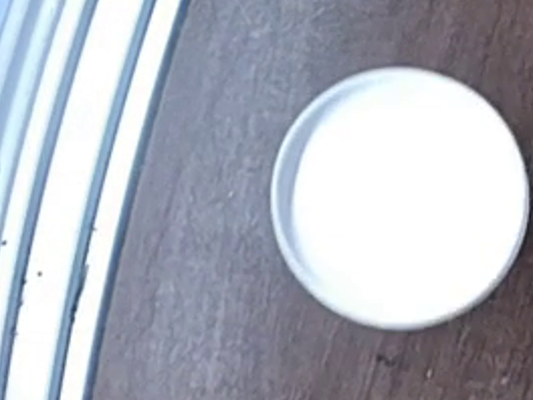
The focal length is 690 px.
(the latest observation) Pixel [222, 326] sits twenty-eight centimetres from the camera.
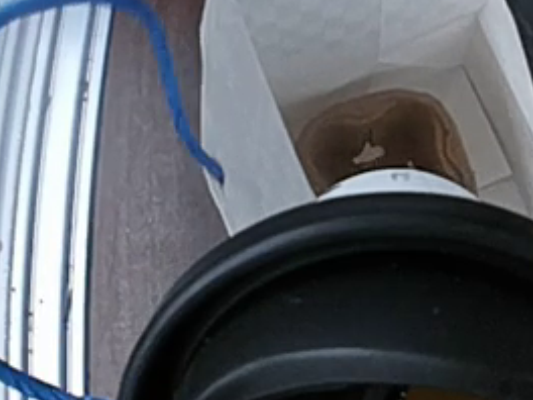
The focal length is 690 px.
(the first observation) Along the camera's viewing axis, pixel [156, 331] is twenty-nine centimetres out.
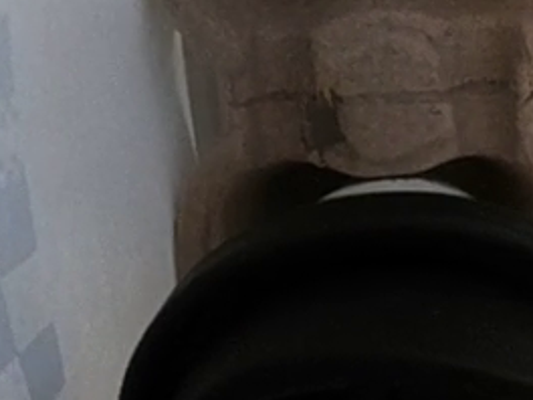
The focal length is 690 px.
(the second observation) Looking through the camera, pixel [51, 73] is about fifty centimetres away.
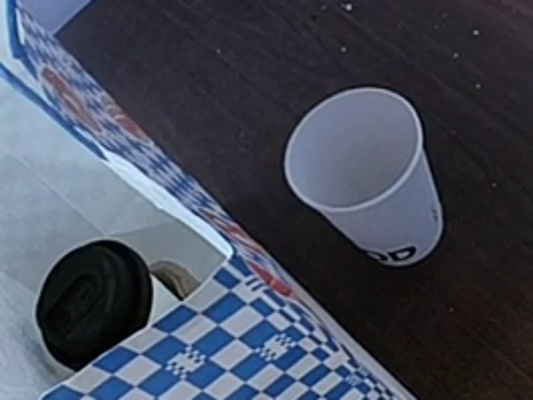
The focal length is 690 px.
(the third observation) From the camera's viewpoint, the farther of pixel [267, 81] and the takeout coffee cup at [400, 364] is pixel [267, 81].
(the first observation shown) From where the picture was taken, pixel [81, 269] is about thirty centimetres away.
